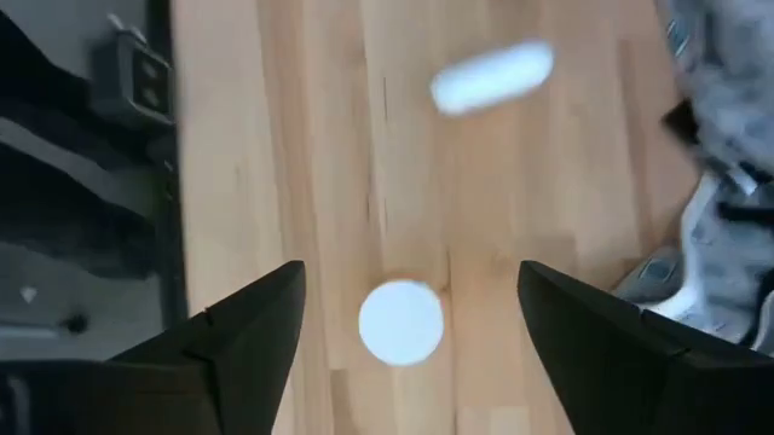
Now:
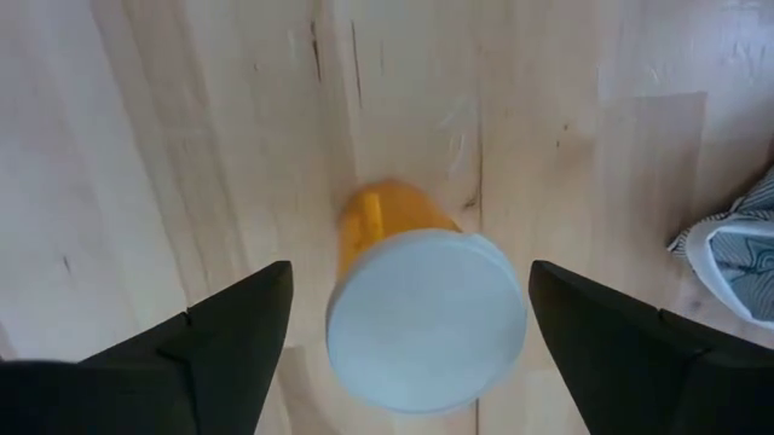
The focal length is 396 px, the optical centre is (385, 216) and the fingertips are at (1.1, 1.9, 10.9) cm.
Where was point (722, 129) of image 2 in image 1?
[588, 260]
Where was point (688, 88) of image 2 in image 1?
[562, 233]
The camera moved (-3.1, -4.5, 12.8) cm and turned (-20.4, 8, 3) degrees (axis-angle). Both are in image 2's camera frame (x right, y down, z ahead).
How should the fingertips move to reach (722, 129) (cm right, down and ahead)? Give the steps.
In image 1: (588, 260)
Lens distortion: small
Corrected for the turn = (588, 260) rotated by (20.4, -8, -3) degrees = (525, 109)
Disparity in x = 525 - 722 = -197 px
Pixels from centre = 525 - 385 = 140 px
Depth = (focal length × move right - pixels from centre × move ahead) / disparity = (396 × (-3.1) - 140 × 12.8) / (-197) = (-1227.6 - 1792) / (-197) = -3019.6 / (-197) = 15.3 cm
Right of the camera ≈ 13.2 cm
Down from the camera ≈ -3.4 cm
Offset = (right, down, depth) - fingertips = (13.2, -3.4, 15.3) - (1.1, 1.9, 10.9) = (12.1, -5.3, 4.4) cm
Between the fingers? no
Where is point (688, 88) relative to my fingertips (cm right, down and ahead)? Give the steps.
In image 1: (562, 233)
Lens distortion: small
Corrected for the turn = (562, 233) rotated by (20.4, -8, -3) degrees = (503, 82)
Disparity in x = 503 - 688 = -185 px
Pixels from centre = 503 - 385 = 118 px
Depth = (focal length × move right - pixels from centre × move ahead) / disparity = (396 × (-3.1) - 118 × 12.8) / (-185) = (-1227.6 - 1510.4) / (-185) = -2738 / (-185) = 14.8 cm
Right of the camera ≈ 11.5 cm
Down from the camera ≈ -4.9 cm
Offset = (right, down, depth) - fingertips = (11.5, -4.9, 14.8) - (1.1, 1.9, 10.9) = (10.4, -6.8, 3.9) cm
Between the fingers? no
